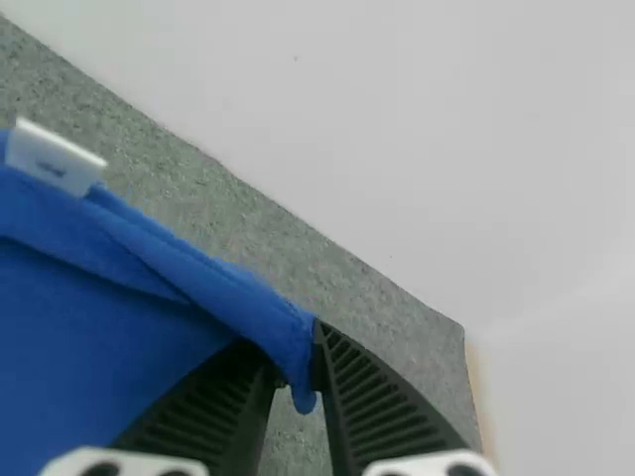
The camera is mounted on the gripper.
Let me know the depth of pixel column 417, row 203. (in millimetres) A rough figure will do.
~472 millimetres
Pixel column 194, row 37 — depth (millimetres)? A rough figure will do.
~378 millimetres
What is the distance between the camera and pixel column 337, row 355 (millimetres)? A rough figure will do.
~113 millimetres
